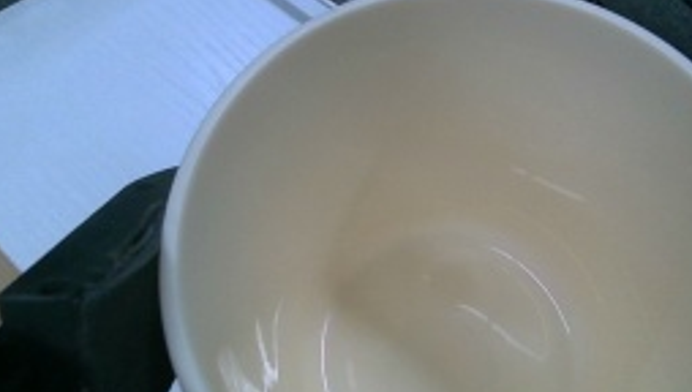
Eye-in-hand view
For the log: distance between the spot at pixel (118, 181) and the spot at pixel (390, 273)? I need it in cm. Round it.
13 centimetres.

What's the z-distance of the spot at pixel (118, 181) from the camera? I need it in cm. Round it.
21 centimetres.

20 centimetres — is the spot at pixel (360, 129) closer than that to the camera?
Yes.

Compute the norm of the vector from the spot at pixel (205, 34) to the spot at pixel (519, 251). I need it in cm. Round it.
17 centimetres.

Which is nearer in depth, the spot at pixel (137, 289) or the spot at pixel (559, 80)?
The spot at pixel (137, 289).

